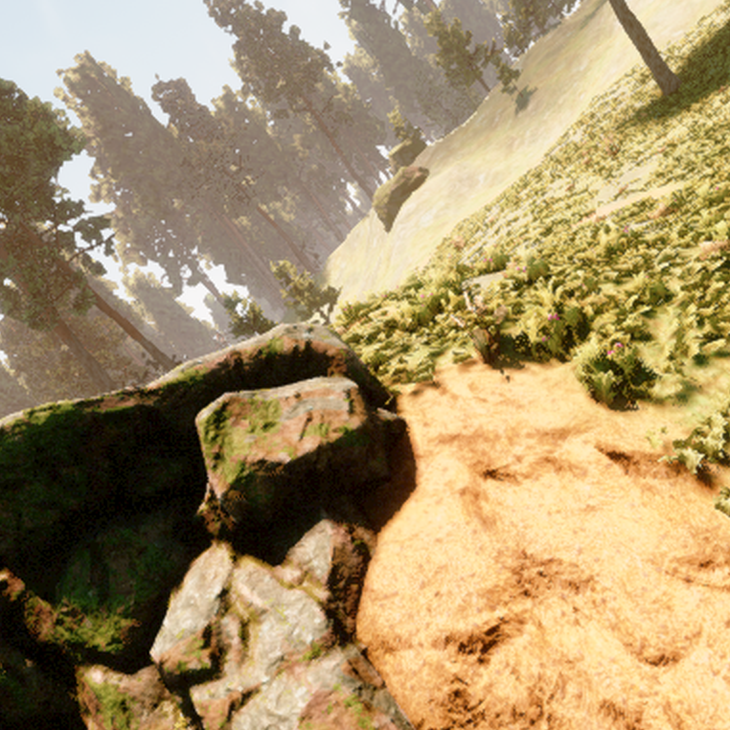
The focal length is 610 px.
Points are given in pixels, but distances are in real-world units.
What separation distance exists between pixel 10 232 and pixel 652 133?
4233 centimetres

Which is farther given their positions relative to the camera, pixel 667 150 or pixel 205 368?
pixel 667 150

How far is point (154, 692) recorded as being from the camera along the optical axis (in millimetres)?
5620

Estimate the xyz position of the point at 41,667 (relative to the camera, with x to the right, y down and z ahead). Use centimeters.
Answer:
(-303, 289, 610)

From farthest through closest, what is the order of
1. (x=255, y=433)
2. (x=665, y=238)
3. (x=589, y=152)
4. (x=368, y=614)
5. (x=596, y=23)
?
(x=596, y=23)
(x=589, y=152)
(x=665, y=238)
(x=255, y=433)
(x=368, y=614)

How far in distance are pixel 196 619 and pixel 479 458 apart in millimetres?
2863

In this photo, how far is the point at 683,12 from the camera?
32.7 metres

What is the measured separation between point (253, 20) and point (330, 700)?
83.8 meters

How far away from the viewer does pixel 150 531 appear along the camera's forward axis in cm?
620

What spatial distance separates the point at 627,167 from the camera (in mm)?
19231

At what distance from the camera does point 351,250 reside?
2899 inches

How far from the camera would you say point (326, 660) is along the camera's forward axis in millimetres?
4736

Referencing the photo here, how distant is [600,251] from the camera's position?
9312 mm

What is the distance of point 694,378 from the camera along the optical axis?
5.78 m

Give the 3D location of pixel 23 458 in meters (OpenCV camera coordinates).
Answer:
(-3.03, 0.87, 5.91)

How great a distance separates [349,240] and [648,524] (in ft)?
236

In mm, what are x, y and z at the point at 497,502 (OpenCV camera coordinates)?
(1219, 1259, 5414)

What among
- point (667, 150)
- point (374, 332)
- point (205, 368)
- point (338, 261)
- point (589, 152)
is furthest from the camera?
point (338, 261)

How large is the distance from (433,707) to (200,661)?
6.17ft

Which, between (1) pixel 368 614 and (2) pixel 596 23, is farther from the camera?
(2) pixel 596 23

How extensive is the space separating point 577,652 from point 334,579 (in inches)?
81.8

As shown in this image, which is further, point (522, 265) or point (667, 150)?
point (667, 150)

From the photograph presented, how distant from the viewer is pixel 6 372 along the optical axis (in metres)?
82.9
